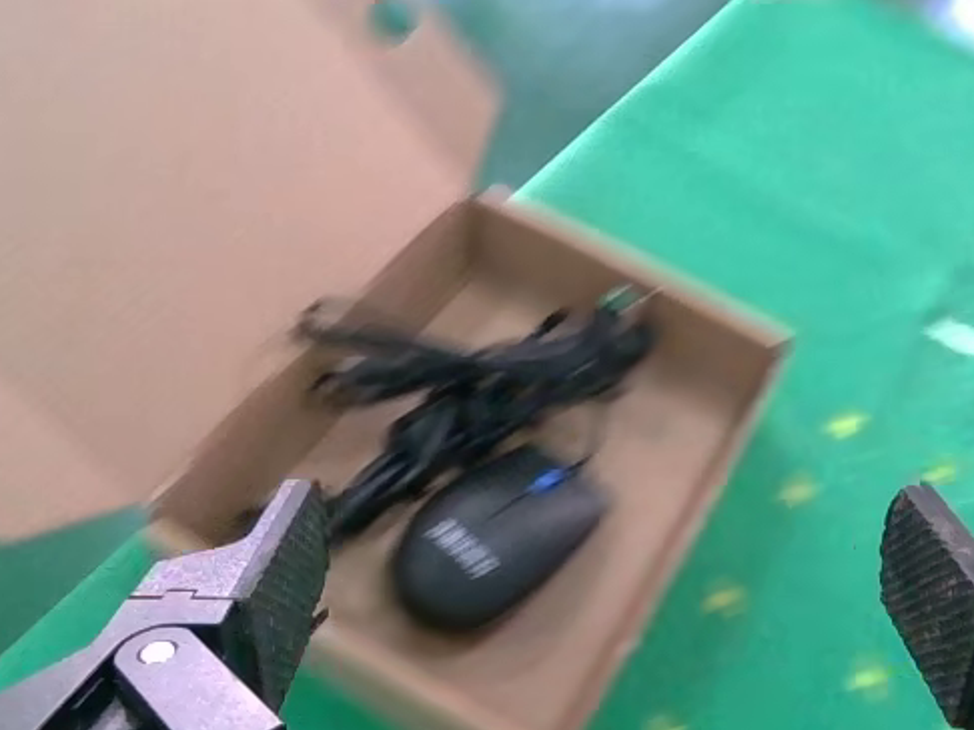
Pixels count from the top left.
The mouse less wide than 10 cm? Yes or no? Yes
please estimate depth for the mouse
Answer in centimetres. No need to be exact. 35
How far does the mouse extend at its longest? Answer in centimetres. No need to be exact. 9
